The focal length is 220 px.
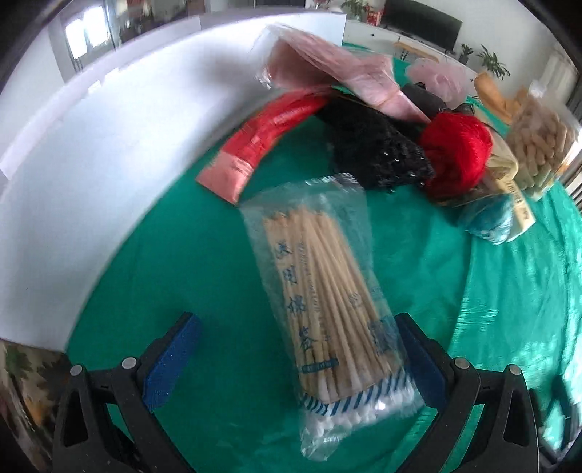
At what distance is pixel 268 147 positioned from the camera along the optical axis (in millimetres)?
139

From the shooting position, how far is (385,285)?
12.4 cm

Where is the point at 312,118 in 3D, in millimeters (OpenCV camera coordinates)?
(17, -125, 186)

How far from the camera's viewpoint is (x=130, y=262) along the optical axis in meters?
0.12

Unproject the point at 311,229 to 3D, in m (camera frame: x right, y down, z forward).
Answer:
(0.009, -0.010, 0.112)

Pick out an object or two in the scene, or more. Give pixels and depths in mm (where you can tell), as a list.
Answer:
- red packet (266,138): 135 mm
- white board (91,146)
- green tablecloth (455,291): 122 mm

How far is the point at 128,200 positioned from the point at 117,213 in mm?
12

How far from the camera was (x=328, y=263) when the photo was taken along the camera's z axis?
0.10 metres

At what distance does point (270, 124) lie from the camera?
0.13 metres

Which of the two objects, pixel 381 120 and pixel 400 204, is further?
pixel 400 204

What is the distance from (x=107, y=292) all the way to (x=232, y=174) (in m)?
0.12

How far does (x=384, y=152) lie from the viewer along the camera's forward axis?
11.9 cm

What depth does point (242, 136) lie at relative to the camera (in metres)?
0.13

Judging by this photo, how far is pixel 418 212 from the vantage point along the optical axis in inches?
5.78

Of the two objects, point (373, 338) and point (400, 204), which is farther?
point (400, 204)

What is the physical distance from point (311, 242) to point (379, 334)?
0.05 meters

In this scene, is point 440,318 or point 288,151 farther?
point 288,151

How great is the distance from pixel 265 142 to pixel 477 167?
0.15m
